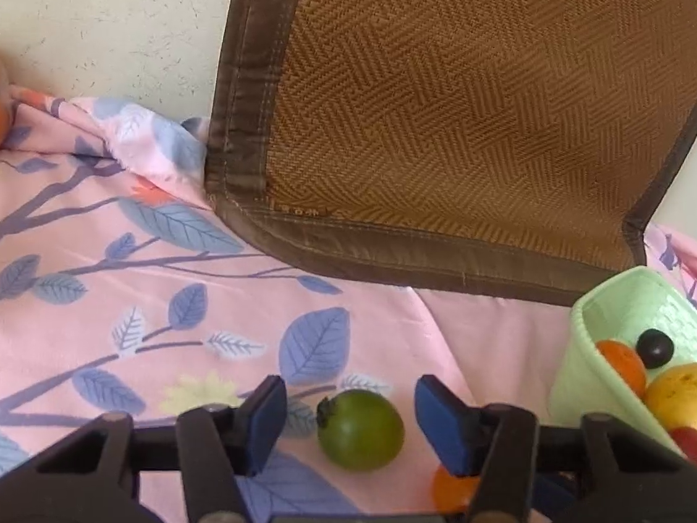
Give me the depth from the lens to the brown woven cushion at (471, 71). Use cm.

26cm

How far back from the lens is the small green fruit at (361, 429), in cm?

14cm

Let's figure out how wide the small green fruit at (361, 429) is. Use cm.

3cm

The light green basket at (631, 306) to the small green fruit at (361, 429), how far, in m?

0.23m

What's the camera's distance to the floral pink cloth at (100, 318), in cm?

16cm

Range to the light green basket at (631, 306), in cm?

28cm

